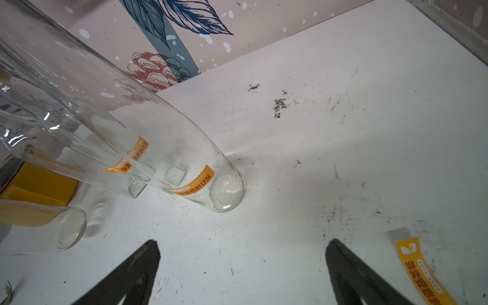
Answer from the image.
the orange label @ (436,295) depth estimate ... 15.7 cm
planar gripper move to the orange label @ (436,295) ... 17.6 cm to the right / 9.3 cm down
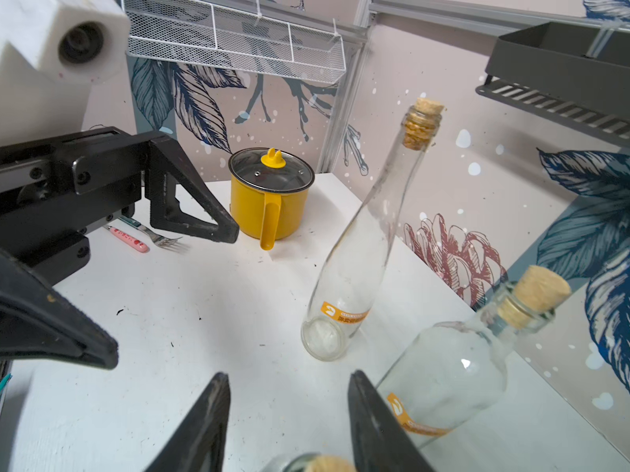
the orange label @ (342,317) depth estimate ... 32.0 cm
